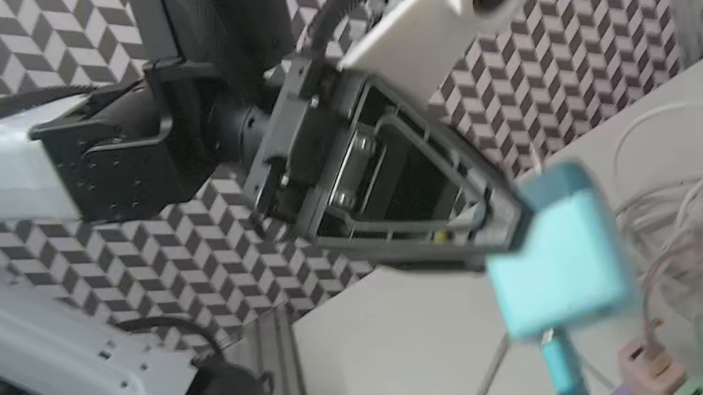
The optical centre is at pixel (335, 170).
Report the vector from the camera to the teal charger as three numbers in cm, with axes x right, y up, z backward. Answer: (5.4, -2.3, -16.6)
